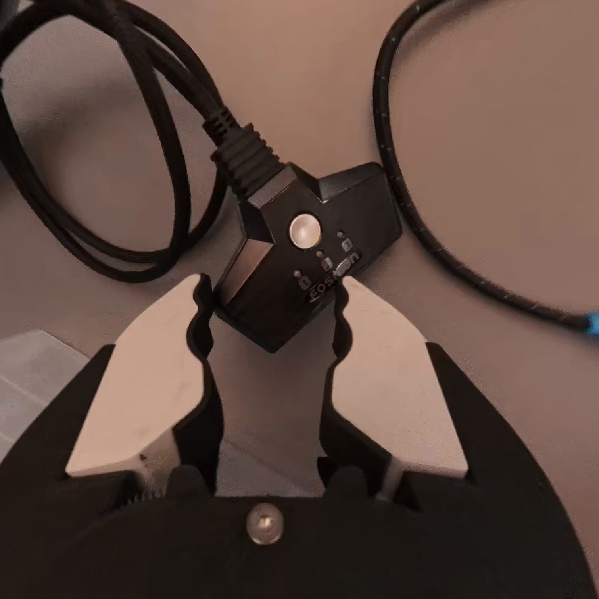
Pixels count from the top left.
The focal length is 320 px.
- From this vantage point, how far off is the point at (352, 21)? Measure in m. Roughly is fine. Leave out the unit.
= 0.15
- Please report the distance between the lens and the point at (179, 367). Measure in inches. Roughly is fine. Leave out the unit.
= 3
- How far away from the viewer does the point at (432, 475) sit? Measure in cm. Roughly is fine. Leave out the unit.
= 6
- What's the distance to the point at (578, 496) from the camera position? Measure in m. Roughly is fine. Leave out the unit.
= 0.21
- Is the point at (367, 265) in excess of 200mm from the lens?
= No
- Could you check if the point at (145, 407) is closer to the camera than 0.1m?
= Yes
